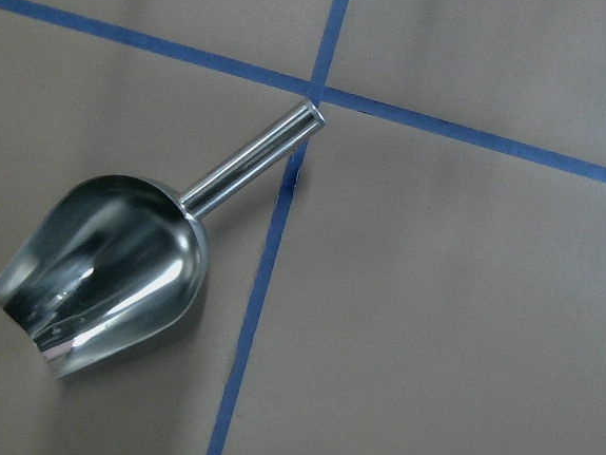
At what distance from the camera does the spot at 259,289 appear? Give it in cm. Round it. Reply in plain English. About 33 cm from the camera.
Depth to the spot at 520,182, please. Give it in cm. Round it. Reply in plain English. I'd say 33 cm.
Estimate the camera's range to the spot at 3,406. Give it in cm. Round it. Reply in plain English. Maybe 33 cm.
